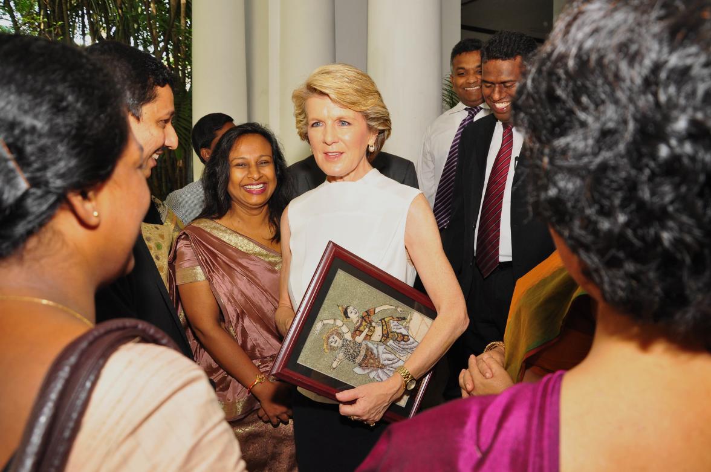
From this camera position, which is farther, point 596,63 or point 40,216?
point 40,216

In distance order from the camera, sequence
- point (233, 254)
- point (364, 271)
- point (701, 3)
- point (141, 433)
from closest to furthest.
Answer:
point (701, 3) < point (141, 433) < point (364, 271) < point (233, 254)

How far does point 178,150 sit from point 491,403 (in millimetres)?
10570

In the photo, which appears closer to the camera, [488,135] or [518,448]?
[518,448]

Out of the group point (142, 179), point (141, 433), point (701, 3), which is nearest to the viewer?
point (701, 3)

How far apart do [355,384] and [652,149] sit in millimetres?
1601

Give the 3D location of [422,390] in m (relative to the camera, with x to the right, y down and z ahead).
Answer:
(0.24, 0.55, 2.34)

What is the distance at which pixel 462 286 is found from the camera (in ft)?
11.9

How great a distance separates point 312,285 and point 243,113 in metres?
4.97

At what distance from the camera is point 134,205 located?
3.71ft

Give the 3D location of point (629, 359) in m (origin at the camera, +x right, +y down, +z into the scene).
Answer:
(0.37, 0.17, 0.90)

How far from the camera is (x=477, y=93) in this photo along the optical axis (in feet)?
16.1

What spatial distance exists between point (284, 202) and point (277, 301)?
64cm

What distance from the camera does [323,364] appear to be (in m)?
2.13

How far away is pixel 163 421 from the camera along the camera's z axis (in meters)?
0.91

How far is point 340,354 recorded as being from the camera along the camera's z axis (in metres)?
2.15

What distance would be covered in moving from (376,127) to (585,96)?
1827mm

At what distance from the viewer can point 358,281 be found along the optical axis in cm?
216

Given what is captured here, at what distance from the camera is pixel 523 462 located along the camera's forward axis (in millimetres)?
892

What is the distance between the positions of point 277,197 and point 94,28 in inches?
387

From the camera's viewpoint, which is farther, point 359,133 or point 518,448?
point 359,133

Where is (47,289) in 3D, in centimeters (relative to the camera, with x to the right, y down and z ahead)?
(-47, 8, 100)

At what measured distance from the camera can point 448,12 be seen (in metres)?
6.88
